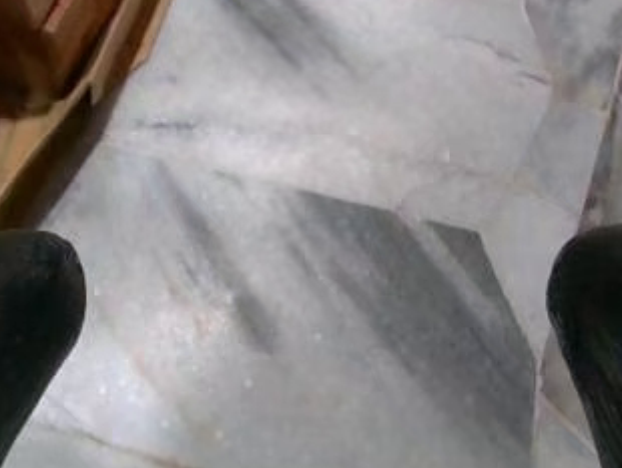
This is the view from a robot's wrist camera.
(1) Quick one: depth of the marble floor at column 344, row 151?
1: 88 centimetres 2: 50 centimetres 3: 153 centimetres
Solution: 1
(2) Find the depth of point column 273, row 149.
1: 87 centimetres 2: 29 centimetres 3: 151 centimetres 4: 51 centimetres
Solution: 1
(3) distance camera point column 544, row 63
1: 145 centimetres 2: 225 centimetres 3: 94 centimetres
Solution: 3
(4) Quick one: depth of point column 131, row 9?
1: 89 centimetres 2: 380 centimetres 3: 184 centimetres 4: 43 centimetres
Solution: 1
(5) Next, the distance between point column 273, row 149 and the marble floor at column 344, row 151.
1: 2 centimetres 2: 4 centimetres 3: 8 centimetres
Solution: 3
